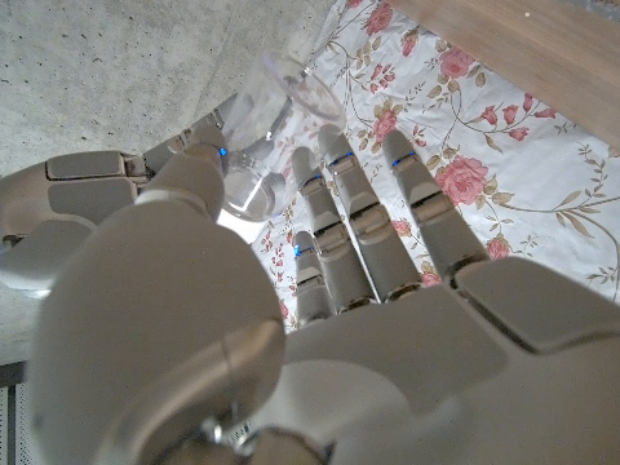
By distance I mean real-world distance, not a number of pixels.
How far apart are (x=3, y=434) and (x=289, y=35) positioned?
4.568 feet

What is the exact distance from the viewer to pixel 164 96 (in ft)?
2.328

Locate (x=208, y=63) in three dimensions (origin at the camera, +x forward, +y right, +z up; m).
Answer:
(0.708, -0.246, 0.376)

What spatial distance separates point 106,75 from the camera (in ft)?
2.050

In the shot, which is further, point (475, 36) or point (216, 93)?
point (216, 93)

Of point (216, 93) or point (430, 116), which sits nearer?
point (430, 116)

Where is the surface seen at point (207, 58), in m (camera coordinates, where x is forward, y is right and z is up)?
(0.699, -0.246, 0.382)

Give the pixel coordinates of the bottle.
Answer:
[260,142]

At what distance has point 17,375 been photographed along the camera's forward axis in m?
1.020

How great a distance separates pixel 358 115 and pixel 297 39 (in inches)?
11.43

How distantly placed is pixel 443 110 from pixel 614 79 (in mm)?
289

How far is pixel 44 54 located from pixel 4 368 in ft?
3.517

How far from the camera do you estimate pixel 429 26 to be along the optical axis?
0.505m

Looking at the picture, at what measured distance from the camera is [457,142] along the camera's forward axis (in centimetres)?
49.3

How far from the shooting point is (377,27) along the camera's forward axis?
608 mm

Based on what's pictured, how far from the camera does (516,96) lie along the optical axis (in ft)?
1.436

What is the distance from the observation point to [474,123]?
476 millimetres

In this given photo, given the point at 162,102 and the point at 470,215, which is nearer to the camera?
the point at 470,215
